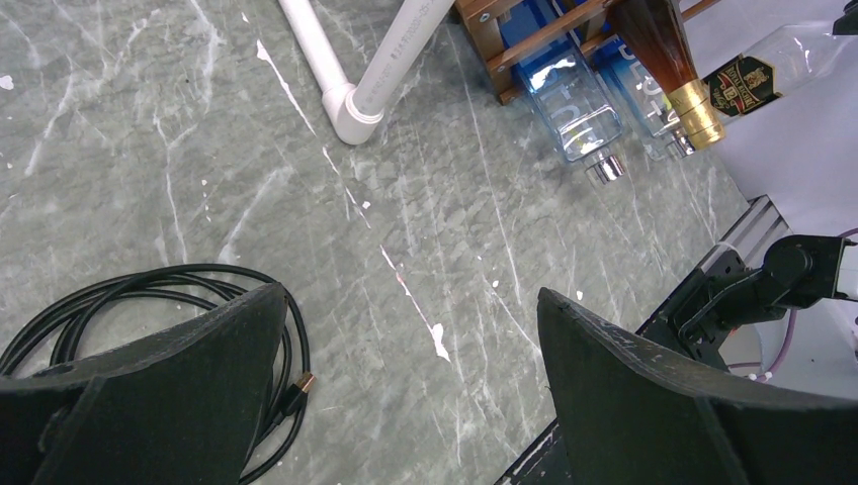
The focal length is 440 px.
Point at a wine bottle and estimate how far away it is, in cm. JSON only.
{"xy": [790, 58], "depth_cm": 45.6}
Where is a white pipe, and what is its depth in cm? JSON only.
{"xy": [406, 24], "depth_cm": 27.0}
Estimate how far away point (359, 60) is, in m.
0.429
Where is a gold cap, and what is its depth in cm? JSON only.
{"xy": [689, 98], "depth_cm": 41.1}
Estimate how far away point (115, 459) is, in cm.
6.9
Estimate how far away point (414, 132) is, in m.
0.431
